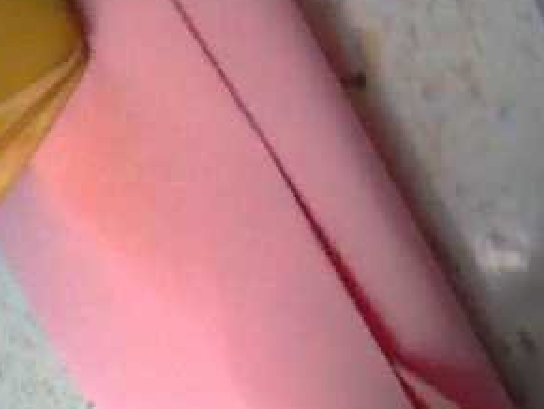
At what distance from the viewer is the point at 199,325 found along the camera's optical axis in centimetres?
9.5

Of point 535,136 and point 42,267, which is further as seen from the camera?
point 42,267

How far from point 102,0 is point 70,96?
0.016 m

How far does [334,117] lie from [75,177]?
0.151 ft

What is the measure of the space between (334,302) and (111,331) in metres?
0.052

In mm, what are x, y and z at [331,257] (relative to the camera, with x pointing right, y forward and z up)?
(6, 72, -5)

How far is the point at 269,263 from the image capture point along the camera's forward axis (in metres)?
0.079

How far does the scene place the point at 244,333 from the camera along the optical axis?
0.088 metres

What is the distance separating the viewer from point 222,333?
0.300 feet

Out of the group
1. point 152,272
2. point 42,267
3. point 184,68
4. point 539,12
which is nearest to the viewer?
point 539,12

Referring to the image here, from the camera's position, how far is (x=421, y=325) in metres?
0.068

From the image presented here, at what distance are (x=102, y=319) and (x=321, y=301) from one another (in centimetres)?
5.1

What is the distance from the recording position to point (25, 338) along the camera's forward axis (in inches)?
5.89

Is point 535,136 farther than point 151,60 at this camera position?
No

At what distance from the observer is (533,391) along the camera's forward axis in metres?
0.066

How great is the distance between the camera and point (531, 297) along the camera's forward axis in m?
0.062

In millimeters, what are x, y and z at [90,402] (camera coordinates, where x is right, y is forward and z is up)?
(-34, 138, -37)

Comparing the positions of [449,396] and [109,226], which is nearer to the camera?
[449,396]

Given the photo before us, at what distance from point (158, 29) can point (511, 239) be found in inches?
1.59

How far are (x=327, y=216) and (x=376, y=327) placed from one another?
0.012 metres

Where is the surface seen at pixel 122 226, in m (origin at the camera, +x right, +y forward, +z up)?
(-0.019, 0.098, -0.003)

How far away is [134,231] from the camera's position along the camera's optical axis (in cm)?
9.6

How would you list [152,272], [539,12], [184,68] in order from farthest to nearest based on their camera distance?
[152,272]
[184,68]
[539,12]
